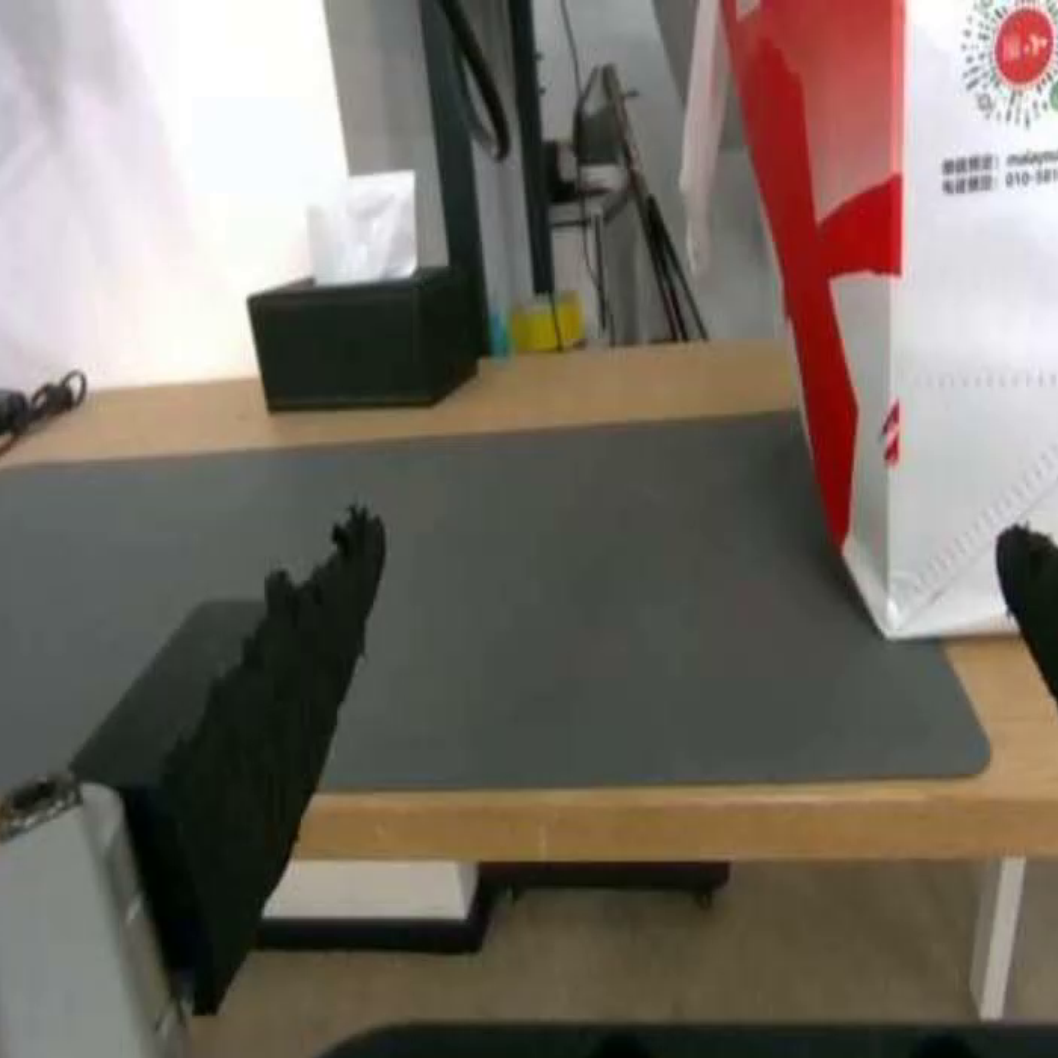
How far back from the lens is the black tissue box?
763 mm
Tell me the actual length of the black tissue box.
240 mm
